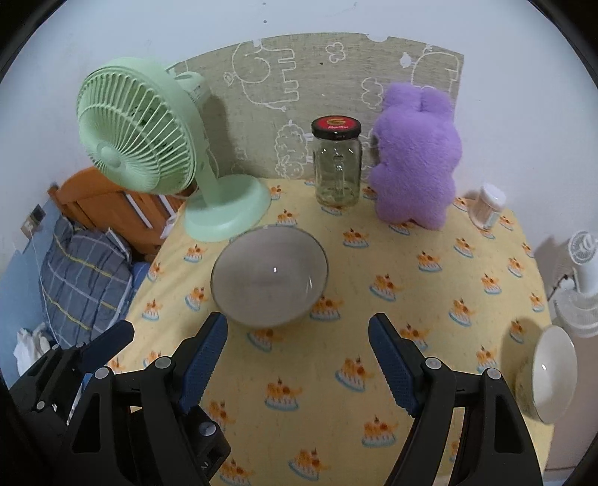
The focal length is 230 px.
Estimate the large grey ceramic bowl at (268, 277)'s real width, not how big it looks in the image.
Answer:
Roughly 12.4 centimeters.
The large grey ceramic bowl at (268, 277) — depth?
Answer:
Roughly 28.2 centimeters.
